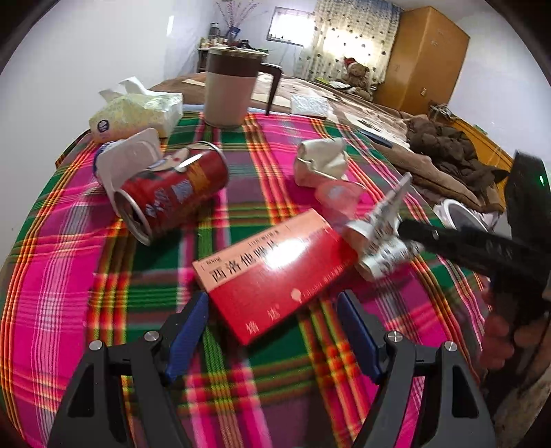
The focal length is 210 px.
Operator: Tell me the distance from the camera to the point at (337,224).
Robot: Depth: 193 millimeters.
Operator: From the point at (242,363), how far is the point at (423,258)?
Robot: Looks like 214 millimeters.
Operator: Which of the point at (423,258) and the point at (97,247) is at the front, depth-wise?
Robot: Should be the point at (97,247).
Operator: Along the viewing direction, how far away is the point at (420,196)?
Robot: The depth is 295 millimeters.
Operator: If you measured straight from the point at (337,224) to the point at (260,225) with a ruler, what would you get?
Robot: They're about 73 millimeters apart.
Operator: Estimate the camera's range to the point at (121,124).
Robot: About 206 millimeters.
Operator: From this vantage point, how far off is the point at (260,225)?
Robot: Roughly 177 millimeters.
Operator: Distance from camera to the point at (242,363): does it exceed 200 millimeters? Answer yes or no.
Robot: No.
